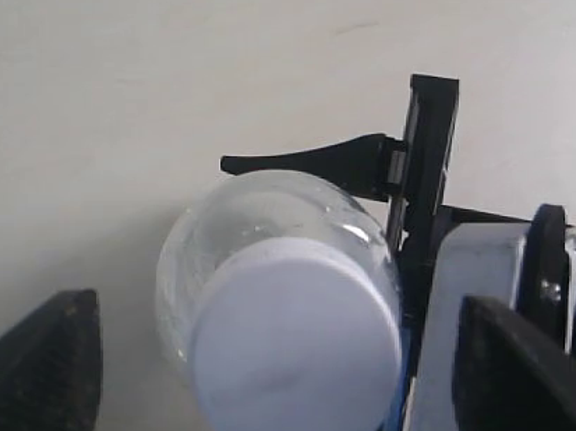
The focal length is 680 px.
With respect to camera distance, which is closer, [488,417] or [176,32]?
[488,417]

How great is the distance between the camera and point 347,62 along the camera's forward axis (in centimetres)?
38.4

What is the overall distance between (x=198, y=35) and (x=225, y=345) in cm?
27.3

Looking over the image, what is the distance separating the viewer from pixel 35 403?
0.092 meters

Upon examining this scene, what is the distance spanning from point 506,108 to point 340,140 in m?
0.105

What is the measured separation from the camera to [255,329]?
0.126 meters

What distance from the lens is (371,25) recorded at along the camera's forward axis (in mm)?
392

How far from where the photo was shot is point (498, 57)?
40.6 cm

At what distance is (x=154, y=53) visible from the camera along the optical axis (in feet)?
1.180

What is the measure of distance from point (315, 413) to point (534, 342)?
45 mm

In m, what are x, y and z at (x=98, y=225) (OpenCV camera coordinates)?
(-0.093, 0.005, 0.336)

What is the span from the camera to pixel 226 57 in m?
0.368

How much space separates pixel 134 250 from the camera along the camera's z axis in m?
0.338

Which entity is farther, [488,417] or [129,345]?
[129,345]

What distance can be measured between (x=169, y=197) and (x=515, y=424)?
0.267 m

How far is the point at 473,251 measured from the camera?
183 millimetres

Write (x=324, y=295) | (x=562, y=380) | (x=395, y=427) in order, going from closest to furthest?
(x=562, y=380), (x=324, y=295), (x=395, y=427)

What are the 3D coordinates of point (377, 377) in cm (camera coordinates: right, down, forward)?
(1.6, 2.9, 12.9)

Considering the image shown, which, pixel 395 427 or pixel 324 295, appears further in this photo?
pixel 395 427

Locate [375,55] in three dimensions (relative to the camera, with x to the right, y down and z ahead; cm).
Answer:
(5.0, -9.2, 38.9)

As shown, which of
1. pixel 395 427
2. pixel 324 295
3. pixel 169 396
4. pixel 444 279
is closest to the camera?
pixel 324 295

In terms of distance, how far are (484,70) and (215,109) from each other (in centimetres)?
16.3

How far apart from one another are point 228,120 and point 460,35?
0.152 metres
